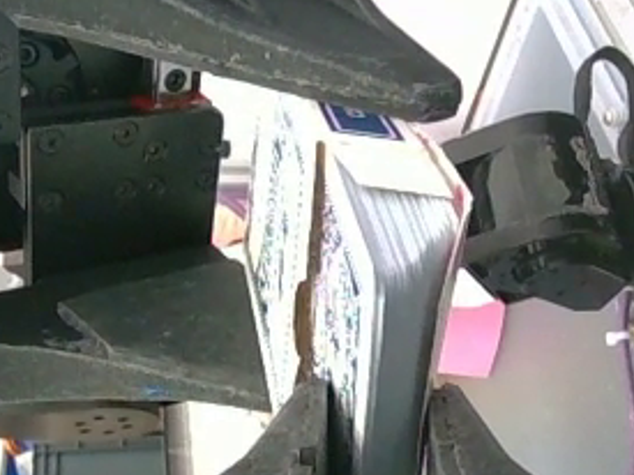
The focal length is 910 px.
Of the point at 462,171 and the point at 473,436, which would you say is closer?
the point at 473,436

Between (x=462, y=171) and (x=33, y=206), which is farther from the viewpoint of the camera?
(x=462, y=171)

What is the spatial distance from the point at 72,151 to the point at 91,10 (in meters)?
0.049

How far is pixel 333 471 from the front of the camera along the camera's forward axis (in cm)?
13.1

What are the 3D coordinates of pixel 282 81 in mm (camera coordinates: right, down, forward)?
(-6, -26, 156)

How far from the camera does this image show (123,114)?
208 millimetres

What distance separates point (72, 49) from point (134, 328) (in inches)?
2.45

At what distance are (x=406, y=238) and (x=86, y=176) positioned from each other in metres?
0.111

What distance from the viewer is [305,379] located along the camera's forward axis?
6.10 inches

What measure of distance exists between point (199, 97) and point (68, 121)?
0.111 ft

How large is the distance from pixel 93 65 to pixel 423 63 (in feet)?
0.275

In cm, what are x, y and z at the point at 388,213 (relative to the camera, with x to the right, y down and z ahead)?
(1.0, -0.3, 12.1)

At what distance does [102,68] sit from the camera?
8.22 inches

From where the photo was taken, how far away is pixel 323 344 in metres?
0.140

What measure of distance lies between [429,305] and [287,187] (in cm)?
5.8

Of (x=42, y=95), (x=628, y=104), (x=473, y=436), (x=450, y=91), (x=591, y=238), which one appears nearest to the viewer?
(x=473, y=436)

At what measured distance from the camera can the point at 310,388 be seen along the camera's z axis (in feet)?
0.454

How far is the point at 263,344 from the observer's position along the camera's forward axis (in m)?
0.194

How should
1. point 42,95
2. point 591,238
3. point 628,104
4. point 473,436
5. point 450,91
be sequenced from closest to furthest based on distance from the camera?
point 473,436 < point 450,91 < point 42,95 < point 591,238 < point 628,104

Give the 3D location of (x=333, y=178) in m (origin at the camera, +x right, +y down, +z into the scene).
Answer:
(0.003, -0.008, 0.133)

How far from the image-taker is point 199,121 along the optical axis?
215 mm

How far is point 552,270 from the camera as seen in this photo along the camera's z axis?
15.91 inches

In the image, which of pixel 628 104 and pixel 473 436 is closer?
pixel 473 436
